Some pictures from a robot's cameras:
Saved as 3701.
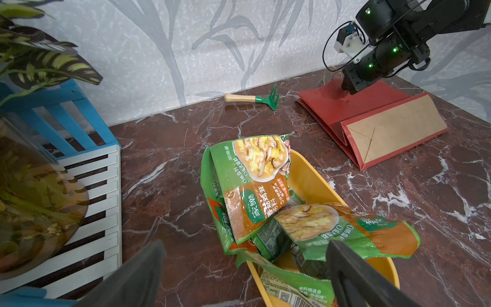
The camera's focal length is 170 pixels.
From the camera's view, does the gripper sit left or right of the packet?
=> left
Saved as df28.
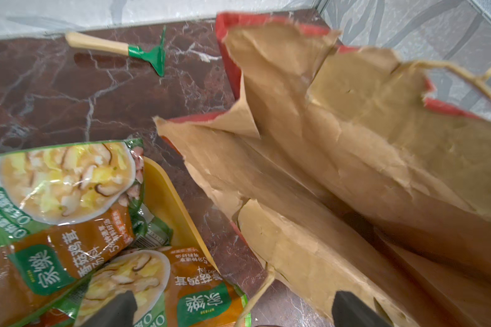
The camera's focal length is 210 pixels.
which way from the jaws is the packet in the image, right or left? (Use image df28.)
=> left
